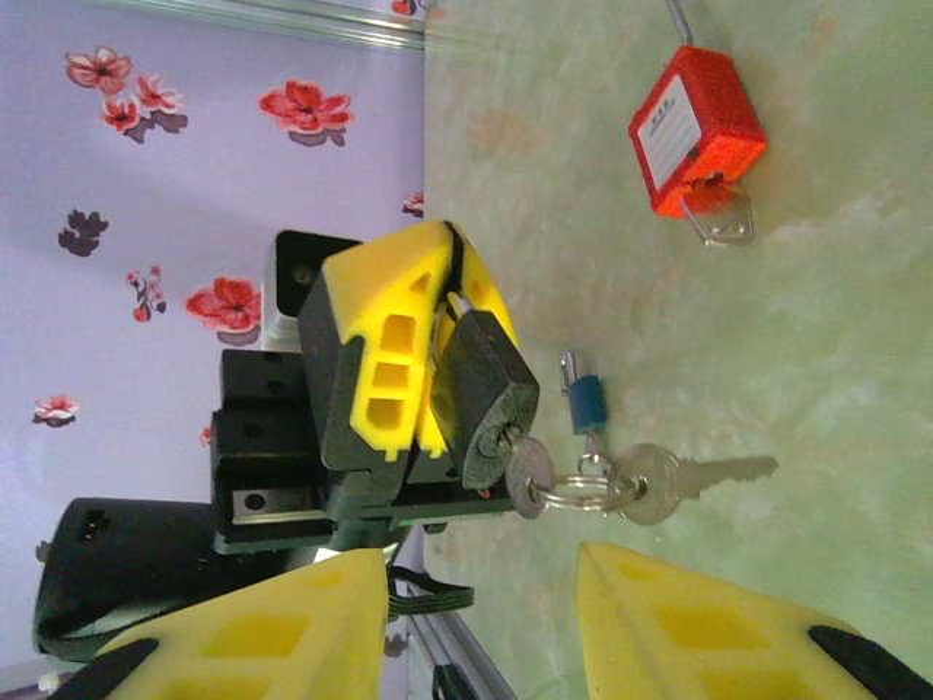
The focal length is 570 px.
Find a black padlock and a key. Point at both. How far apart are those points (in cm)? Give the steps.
Black padlock: pixel (484, 393), depth ≈ 12.1 cm
Key: pixel (529, 467), depth ≈ 11.6 cm
Difference in the image plane ≈ 1.7 cm
Depth difference = 12.1 - 11.6 = 0.5 cm
Total distance = sqrt(difference in the image plane^2 + depth difference^2) = sqrt(1.7^2 + 0.5^2) = 1.8 cm
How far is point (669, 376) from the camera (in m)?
0.23
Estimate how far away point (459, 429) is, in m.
0.13
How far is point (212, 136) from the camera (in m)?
0.71
